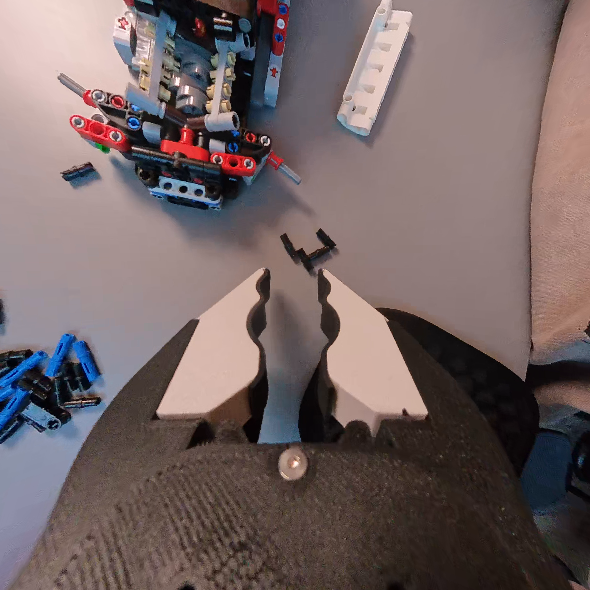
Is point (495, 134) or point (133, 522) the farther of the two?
point (495, 134)

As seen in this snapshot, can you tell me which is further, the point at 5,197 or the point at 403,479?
the point at 5,197

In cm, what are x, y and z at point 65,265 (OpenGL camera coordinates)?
(-13.1, 1.7, -14.2)

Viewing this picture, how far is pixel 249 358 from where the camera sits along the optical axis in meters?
0.078

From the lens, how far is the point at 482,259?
201 mm

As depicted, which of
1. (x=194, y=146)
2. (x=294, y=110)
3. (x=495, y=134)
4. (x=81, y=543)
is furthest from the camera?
(x=495, y=134)

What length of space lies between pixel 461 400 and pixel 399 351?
0.068 ft

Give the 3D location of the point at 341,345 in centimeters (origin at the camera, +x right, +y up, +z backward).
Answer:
(1.6, -1.7, -8.3)

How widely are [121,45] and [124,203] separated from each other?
8.0 centimetres

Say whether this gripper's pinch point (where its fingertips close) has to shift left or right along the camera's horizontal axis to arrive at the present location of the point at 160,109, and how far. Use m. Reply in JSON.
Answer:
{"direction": "left", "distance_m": 0.065}

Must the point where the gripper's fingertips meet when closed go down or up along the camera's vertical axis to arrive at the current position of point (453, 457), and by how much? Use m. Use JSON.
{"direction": "down", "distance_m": 0.051}

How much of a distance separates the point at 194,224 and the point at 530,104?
11.33 inches

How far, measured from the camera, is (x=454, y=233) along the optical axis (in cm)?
19.5

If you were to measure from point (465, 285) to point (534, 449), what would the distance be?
269 millimetres

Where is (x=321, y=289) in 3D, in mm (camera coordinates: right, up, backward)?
(14, 3, -125)

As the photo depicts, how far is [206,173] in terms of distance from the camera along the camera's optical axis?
0.125 metres

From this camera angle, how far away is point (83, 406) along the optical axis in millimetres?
141

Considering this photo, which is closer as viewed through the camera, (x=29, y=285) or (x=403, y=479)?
(x=403, y=479)

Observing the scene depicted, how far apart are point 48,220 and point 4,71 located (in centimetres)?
8.0

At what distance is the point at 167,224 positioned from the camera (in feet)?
0.500

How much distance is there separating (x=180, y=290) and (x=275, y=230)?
0.237 ft

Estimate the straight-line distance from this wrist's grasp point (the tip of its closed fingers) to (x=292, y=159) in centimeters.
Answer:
7.9

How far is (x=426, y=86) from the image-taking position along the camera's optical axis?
18.6cm

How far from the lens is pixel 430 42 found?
0.185m

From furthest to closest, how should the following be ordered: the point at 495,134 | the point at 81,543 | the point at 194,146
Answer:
the point at 495,134 → the point at 194,146 → the point at 81,543

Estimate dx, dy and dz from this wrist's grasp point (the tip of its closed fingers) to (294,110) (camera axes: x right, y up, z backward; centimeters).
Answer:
(0.0, 11.0, -1.4)

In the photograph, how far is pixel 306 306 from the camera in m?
0.172
